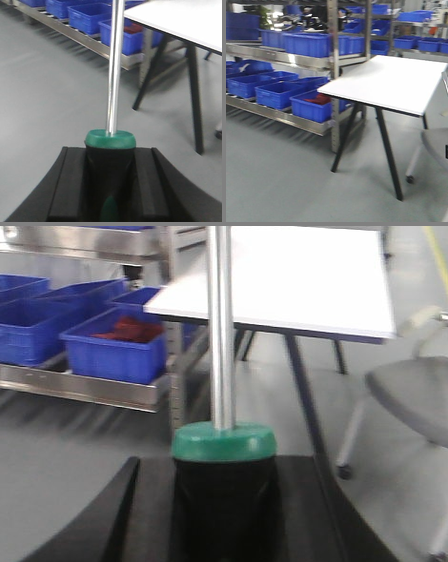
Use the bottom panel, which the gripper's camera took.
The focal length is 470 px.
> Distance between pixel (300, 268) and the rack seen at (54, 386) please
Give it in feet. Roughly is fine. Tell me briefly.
It's about 3 feet.
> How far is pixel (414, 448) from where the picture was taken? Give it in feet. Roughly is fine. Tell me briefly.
I'd say 6 feet.
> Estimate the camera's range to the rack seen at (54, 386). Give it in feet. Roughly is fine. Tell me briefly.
Close to 6 feet.
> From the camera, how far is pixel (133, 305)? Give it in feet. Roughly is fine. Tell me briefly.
Close to 7 feet.
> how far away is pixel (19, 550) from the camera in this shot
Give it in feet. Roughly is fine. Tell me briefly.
It's about 5 feet away.
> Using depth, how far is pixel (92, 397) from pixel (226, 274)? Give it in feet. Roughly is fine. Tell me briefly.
It's about 5 feet.
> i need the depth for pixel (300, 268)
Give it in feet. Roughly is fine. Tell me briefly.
Maybe 5 feet.
